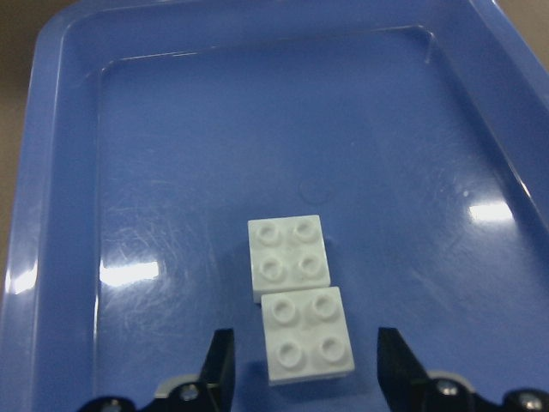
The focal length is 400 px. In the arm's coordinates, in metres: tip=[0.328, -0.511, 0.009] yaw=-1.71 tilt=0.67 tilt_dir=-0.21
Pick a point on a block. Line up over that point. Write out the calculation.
Block: pixel (307, 343)
Going straight down, the gripper lands at: (305, 349)
Error right in the image ≈ 0.000 m
Error up in the image ≈ 0.001 m
Image right, in the arm's axes = (cos(yaw), sin(yaw)) = (cos(-1.71), sin(-1.71)) = (-0.139, -0.990)
Image up, in the arm's axes = (-sin(yaw), cos(yaw)) = (0.990, -0.139)
Move = error right × image right + error up × image up = 0.000 × (-0.139, -0.990) + 0.001 × (0.990, -0.139) = (0.001, 0.000) m
New position = tip + move = (0.328, -0.511) + (0.001, 0.000) = (0.329, -0.511) m
Distance to move = √(0.001² + 0.000²) = 0.001 m
Lined up before moving (within 0.02 m)? 0.001 < 0.02, so yes
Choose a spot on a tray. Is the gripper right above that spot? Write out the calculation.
Tray: pixel (185, 120)
Going straight down, the gripper lands at: (305, 349)
Error right in the image ≈ -0.061 m
Error up in the image ≈ 0.128 m
Image right, in the arm's axes = (cos(yaw), sin(yaw)) = (cos(-1.71), sin(-1.71)) = (-0.139, -0.990)
Image up, in the arm's axes = (-sin(yaw), cos(yaw)) = (0.990, -0.139)
Move = error right × image right + error up × image up = -0.061 × (-0.139, -0.990) + 0.128 × (0.990, -0.139) = (0.135, 0.043) m
New position = tip + move = (0.328, -0.511) + (0.135, 0.043) = (0.463, -0.468) m
Distance to move = √(0.135² + 0.043²) = 0.142 m
Lined up (within 0.02 m)? 0.142 ≥ 0.02, so no
